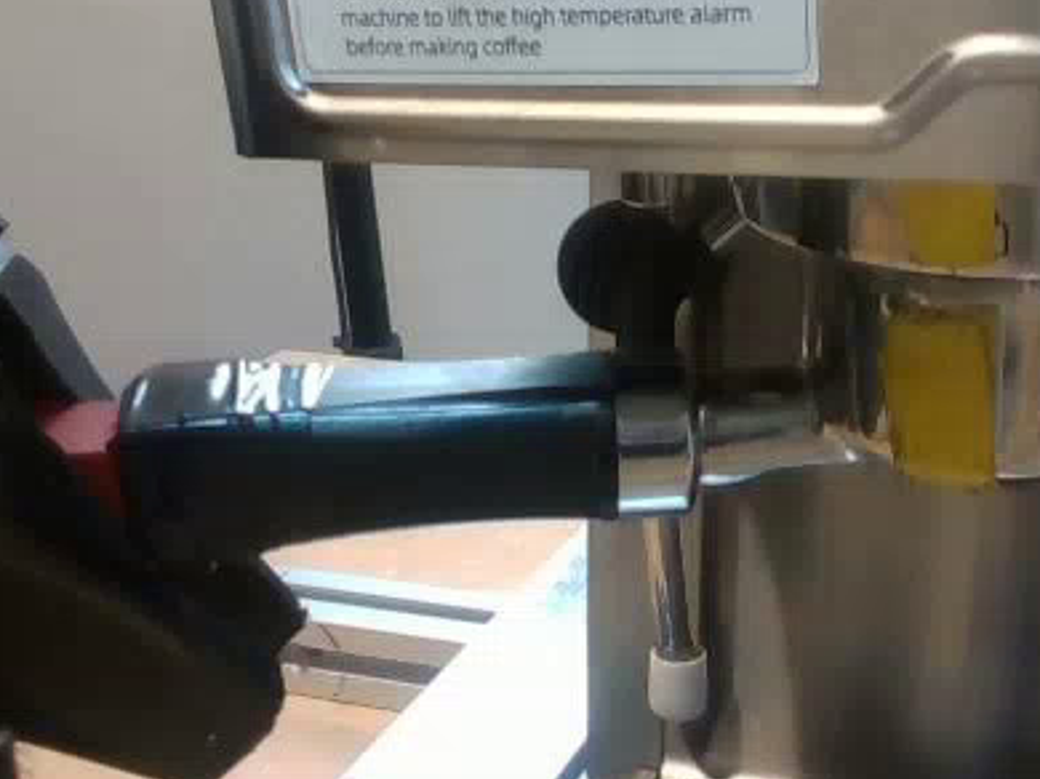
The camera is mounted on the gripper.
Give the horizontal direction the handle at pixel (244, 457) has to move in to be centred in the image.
Right
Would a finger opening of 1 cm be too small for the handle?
Yes
